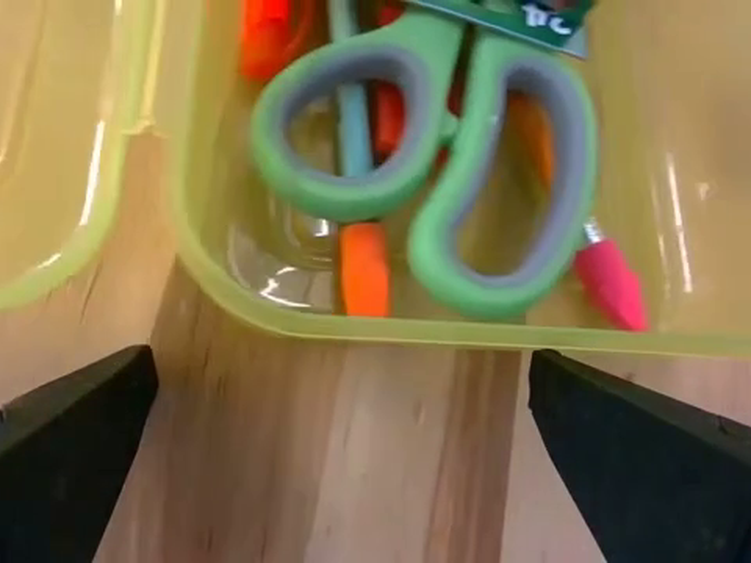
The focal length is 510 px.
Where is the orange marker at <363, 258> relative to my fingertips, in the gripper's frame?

3 millimeters to the right / 23 millimeters up / 8 millimeters forward

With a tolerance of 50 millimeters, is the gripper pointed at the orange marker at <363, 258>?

yep

